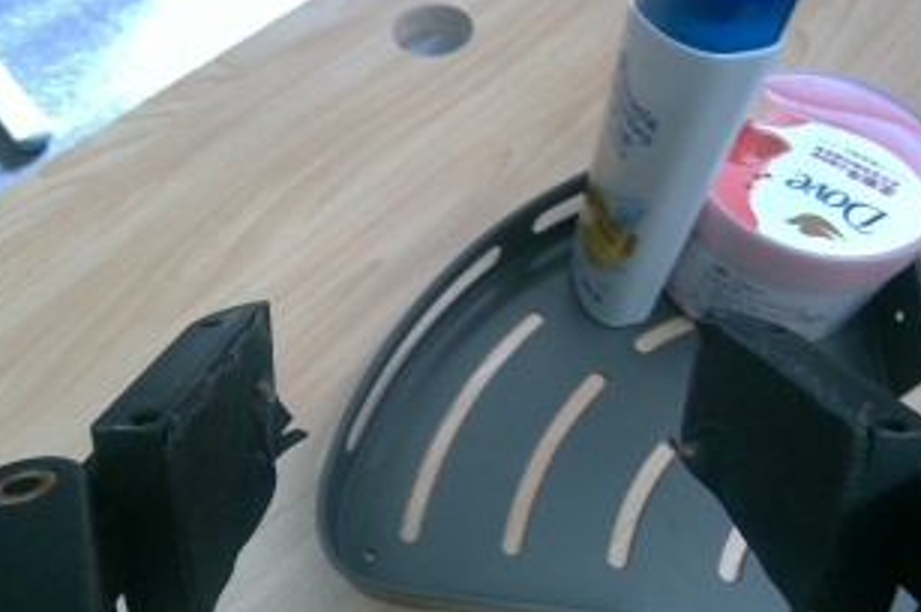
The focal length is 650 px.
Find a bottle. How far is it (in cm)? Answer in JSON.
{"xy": [670, 136], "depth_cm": 19.5}
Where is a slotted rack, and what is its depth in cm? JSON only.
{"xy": [508, 466], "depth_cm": 26.9}
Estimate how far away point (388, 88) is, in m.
0.382
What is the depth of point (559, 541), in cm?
25.4
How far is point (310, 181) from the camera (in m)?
0.352
